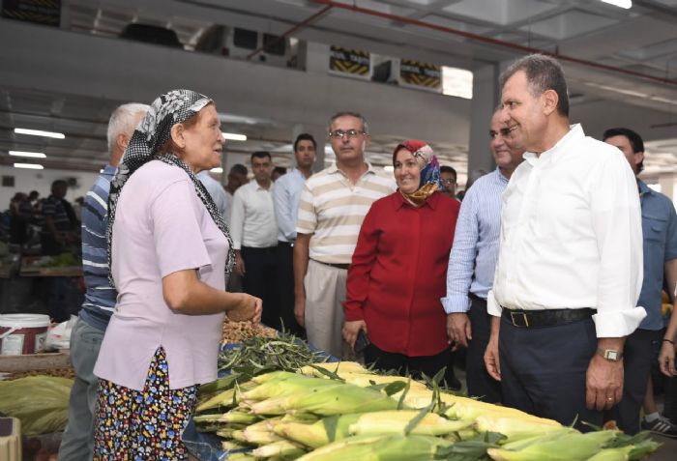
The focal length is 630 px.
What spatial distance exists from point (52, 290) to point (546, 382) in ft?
21.4

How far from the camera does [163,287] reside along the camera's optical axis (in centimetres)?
154

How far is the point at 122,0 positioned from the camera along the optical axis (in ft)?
21.6

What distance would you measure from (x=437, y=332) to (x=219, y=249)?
1.43 meters

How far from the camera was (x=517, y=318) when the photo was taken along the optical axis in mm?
1931

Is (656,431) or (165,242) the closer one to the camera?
(165,242)

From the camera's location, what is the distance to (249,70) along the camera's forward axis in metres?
10.6

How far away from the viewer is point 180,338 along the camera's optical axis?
1.65m

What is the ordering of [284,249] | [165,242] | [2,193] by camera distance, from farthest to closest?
[2,193], [284,249], [165,242]

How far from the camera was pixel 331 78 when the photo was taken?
1145 centimetres

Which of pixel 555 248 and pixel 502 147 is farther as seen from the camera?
pixel 502 147

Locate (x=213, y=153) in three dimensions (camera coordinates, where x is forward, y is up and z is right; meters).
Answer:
(1.77, 0.22, -0.35)

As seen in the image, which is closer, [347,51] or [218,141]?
[218,141]

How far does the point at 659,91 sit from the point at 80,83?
890 centimetres

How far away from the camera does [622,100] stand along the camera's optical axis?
10.9 meters

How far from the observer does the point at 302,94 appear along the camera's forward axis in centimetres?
1111

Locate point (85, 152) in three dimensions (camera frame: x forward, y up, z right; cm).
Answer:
(2052, 257, -829)

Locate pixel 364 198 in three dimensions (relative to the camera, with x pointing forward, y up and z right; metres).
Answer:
(3.37, 0.17, 0.14)

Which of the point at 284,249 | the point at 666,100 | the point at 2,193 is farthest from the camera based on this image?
the point at 2,193

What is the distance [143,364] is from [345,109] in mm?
10253

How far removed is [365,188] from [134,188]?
1898 millimetres

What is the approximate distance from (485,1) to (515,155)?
4989 millimetres

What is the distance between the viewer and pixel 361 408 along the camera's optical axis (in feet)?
4.37
